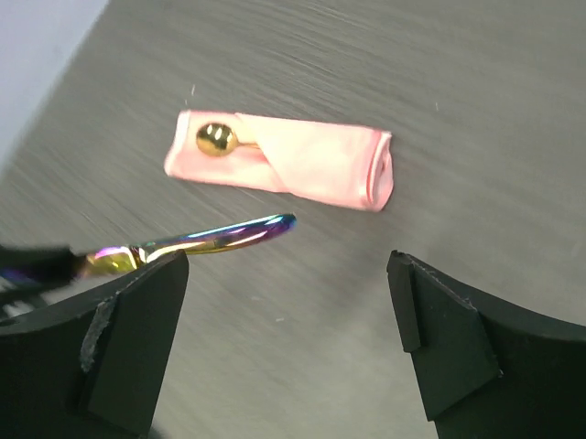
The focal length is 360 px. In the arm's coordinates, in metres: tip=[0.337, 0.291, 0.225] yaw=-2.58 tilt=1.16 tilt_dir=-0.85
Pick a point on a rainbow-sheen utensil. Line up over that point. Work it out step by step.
Rainbow-sheen utensil: at (108, 261)
Going straight down, the gripper lands at: (365, 291)
Offset right in the image ≈ -0.143 m
Offset up in the image ≈ 0.012 m
Image right, in the arm's axes = (cos(yaw), sin(yaw)) = (cos(-2.58), sin(-2.58)) = (-0.846, -0.533)
Image up, in the arm's axes = (-sin(yaw), cos(yaw)) = (0.533, -0.846)
Move = offset right × image right + offset up × image up = -0.143 × (-0.846, -0.533) + 0.012 × (0.533, -0.846) = (0.127, 0.066) m
Target = tip + move = (0.337, 0.291) + (0.127, 0.066) = (0.464, 0.357) m
Distance to move = √(0.127² + 0.066²) = 0.143 m
Lined up to begin with (within 0.02 m)? 0.143 ≥ 0.02, so no
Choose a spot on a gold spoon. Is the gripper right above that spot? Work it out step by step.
Gold spoon: at (216, 141)
Going straight down, the gripper lands at: (365, 291)
Offset right in the image ≈ -0.152 m
Offset up in the image ≈ 0.164 m
Image right, in the arm's axes = (cos(yaw), sin(yaw)) = (cos(-2.58), sin(-2.58)) = (-0.846, -0.533)
Image up, in the arm's axes = (-sin(yaw), cos(yaw)) = (0.533, -0.846)
Move = offset right × image right + offset up × image up = -0.152 × (-0.846, -0.533) + 0.164 × (0.533, -0.846) = (0.216, -0.058) m
Target = tip + move = (0.337, 0.291) + (0.216, -0.058) = (0.553, 0.233) m
Distance to move = √(0.216² + (-0.058)²) = 0.224 m
Lined up (within 0.02 m)? 0.224 ≥ 0.02, so no
